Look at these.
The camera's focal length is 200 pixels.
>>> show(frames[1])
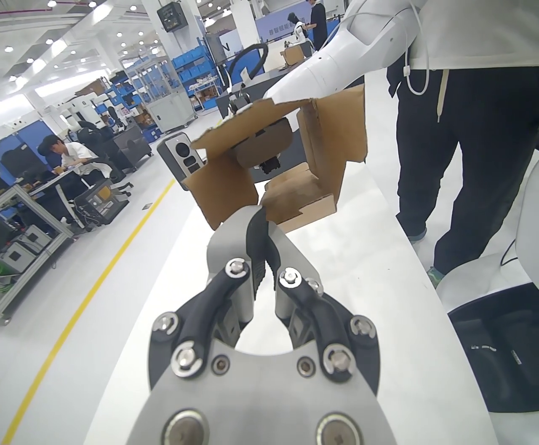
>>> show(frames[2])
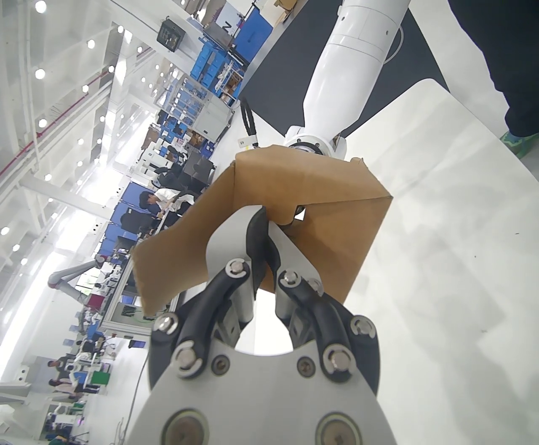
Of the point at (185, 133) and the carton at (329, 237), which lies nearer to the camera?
It's the carton at (329, 237).
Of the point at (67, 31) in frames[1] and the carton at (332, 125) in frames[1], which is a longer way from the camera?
The point at (67, 31) in frames[1] is further away.
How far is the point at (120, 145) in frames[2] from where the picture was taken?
Maybe 6.25m.
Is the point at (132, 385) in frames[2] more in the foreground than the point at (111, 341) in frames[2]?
yes
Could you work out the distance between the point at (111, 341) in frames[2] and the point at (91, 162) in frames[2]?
They're about 5.44m apart.
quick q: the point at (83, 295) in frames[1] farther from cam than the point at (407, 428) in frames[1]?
yes
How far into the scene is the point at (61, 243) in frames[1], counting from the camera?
That's 2.53m.
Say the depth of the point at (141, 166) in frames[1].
4.03m or so.
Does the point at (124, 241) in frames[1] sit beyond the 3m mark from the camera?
no
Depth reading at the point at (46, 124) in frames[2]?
Its depth is about 4.65m.
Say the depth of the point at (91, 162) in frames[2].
I'd estimate 6.17m.
